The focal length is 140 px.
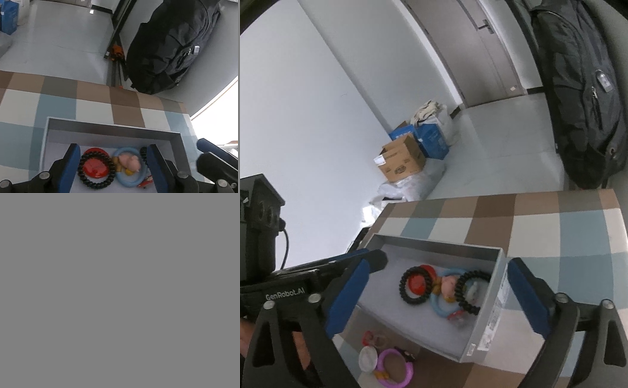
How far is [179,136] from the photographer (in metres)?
0.193

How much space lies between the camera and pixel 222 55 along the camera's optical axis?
351mm

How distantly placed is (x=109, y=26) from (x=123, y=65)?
2.930 feet

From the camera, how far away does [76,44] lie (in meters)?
1.115

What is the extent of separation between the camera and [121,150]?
7.68 inches

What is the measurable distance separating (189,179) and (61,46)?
3.829ft

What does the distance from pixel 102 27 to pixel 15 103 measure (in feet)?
5.283

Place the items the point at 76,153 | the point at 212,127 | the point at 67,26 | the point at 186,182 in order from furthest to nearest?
the point at 67,26 → the point at 212,127 → the point at 76,153 → the point at 186,182

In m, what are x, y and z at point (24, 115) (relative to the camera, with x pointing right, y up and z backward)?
(-0.138, -0.024, -0.175)

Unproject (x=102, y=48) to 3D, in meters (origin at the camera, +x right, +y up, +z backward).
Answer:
(-0.139, 0.432, -1.226)

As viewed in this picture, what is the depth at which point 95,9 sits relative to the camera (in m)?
2.003

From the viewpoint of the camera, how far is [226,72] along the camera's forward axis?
33.6cm

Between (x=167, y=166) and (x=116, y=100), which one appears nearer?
(x=167, y=166)

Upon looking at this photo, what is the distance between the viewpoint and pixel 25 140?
0.154 m

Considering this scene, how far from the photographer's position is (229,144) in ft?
3.216

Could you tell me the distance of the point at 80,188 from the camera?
5.72 inches

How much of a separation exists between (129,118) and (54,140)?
14.0 cm

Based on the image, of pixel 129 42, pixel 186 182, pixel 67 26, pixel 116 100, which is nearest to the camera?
pixel 186 182

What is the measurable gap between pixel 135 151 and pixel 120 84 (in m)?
0.780

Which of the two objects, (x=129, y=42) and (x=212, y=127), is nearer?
(x=212, y=127)

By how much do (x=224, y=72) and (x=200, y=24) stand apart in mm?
155

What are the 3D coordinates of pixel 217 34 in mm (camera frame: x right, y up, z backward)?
(327, 218, -366)

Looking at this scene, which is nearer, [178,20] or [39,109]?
[39,109]
